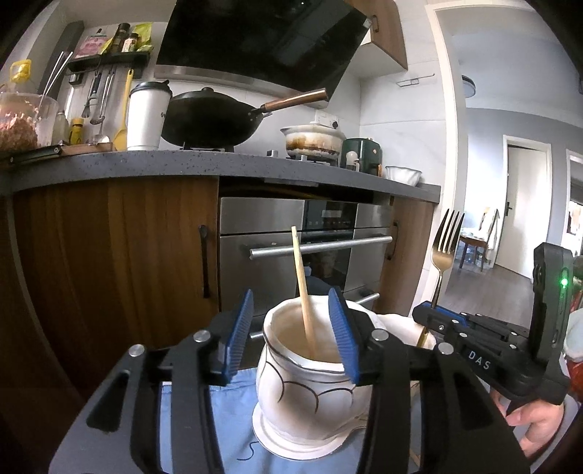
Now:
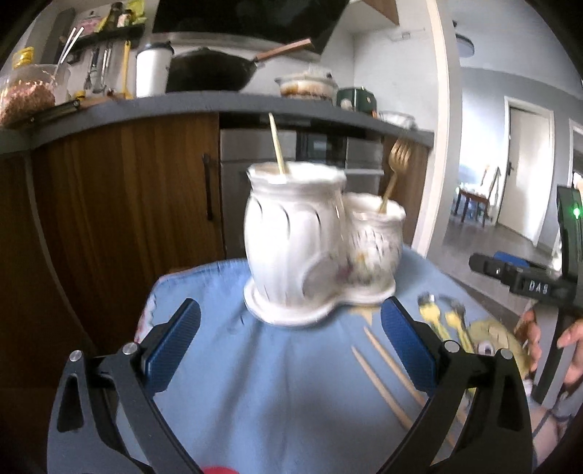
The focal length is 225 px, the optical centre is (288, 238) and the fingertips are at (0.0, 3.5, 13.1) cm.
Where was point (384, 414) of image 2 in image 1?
out of view
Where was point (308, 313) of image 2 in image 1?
[323, 446]
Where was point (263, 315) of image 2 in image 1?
[276, 448]
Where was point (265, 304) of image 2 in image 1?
[276, 437]
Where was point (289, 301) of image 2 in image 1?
[305, 442]
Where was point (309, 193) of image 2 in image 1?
[345, 378]
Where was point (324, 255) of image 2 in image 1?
[352, 418]
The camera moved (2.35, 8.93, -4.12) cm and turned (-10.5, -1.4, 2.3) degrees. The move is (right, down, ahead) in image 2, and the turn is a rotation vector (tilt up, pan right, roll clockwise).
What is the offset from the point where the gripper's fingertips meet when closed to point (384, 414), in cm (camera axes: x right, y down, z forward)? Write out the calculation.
Match in image 1: out of view, so can't triangulate
Estimated depth ≈ 12.4 cm
Right of the camera ≈ 7.6 cm
Down from the camera ≈ 13.8 cm
From the fingertips = (right, down, depth) - fingertips = (7.6, 13.8, 12.4) - (0.0, 3.5, 13.1) = (7.6, 10.3, -0.7) cm
Would the fingertips close on that exact spot? no
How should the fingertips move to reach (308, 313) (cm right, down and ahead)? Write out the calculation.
Match in image 1: (323, 446)
Lens distortion: too large to triangulate
Estimated depth ≈ 21.2 cm
Right of the camera ≈ 1.9 cm
Down from the camera ≈ 7.4 cm
From the fingertips = (right, down, depth) - fingertips = (1.9, 7.4, 21.2) - (0.0, 3.5, 13.1) = (1.9, 3.9, 8.1) cm
Would the fingertips close on that exact spot? no
